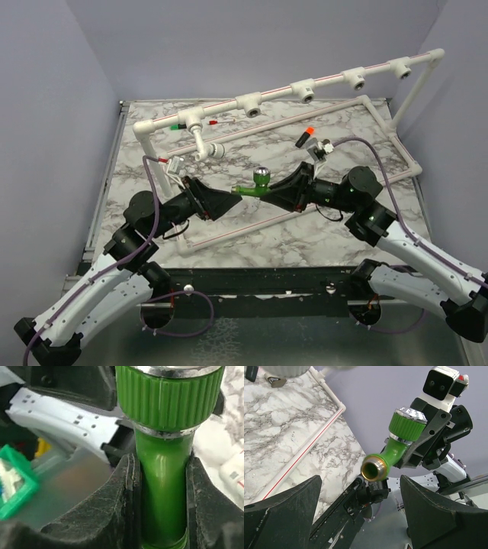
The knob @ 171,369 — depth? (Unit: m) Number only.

0.095

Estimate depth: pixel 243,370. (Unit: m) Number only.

0.640

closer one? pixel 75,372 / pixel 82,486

pixel 75,372

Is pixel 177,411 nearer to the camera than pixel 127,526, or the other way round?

pixel 127,526

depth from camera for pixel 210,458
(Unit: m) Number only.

0.570

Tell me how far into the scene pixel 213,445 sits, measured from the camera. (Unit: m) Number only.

0.583

